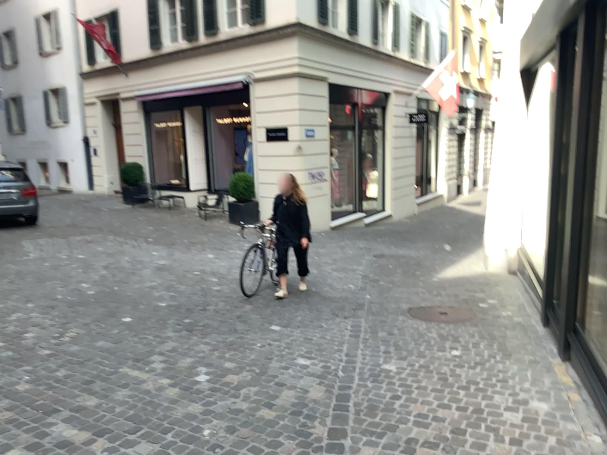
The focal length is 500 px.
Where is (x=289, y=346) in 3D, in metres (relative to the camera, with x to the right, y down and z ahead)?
(-0.08, 1.05, 4.43)

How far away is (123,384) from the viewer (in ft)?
11.6

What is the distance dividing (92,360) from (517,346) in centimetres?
346

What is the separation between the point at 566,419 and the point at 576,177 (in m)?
1.73

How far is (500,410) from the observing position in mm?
3076

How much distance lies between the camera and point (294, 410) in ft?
10.5

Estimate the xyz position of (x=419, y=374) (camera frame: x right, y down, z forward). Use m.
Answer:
(0.90, 1.09, 3.72)

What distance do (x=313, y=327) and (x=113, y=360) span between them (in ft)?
6.25

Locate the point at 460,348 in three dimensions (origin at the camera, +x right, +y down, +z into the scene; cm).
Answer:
(136, 101, 422)

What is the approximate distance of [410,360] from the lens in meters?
4.02

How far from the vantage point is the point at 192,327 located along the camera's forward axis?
4.89 meters

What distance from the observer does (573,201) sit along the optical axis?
373cm

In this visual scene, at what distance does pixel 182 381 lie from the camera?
3598 mm

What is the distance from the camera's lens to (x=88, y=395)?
3.31 m

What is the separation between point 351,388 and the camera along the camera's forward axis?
353 centimetres
